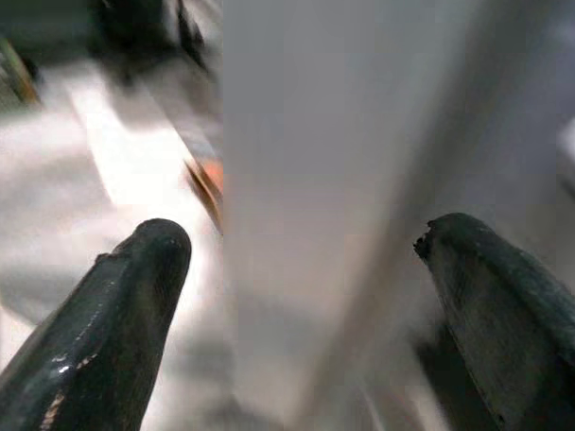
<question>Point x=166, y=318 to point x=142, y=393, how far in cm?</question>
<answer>approx. 1.8 cm</answer>
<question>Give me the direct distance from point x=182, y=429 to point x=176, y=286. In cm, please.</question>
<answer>approx. 83.4 cm</answer>
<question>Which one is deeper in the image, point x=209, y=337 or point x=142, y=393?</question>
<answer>point x=209, y=337</answer>
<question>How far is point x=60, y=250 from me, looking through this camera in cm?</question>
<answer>approx. 93.5 cm</answer>
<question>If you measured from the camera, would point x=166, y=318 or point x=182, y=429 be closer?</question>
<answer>point x=166, y=318</answer>
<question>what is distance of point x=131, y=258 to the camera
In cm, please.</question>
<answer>approx. 7.6 cm</answer>
